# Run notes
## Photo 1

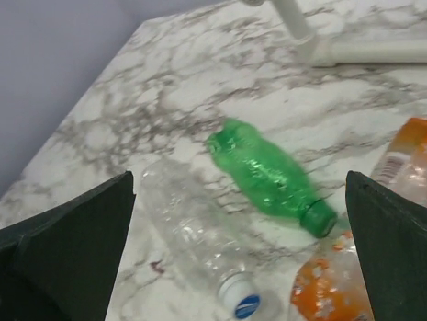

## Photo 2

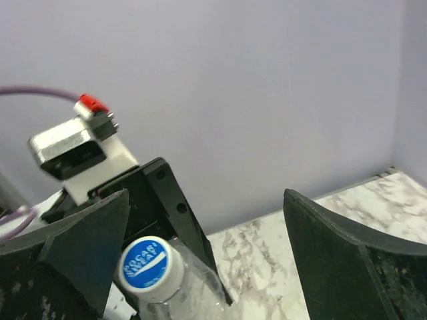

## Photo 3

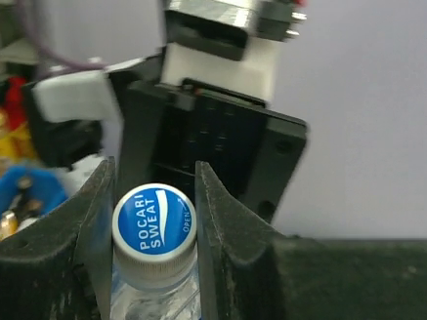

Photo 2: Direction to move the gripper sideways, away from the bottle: right.
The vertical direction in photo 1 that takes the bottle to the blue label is down.
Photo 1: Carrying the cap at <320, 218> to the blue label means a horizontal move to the left in the frame.
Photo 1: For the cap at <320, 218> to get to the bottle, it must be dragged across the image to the left.
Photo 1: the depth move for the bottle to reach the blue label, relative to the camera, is closer
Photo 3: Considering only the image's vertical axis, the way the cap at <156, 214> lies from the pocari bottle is up.
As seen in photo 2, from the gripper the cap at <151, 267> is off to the left.
